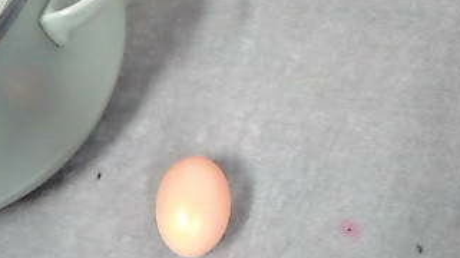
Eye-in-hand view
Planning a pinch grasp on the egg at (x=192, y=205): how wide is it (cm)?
4.3 cm
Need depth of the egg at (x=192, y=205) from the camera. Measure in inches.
13.9 in
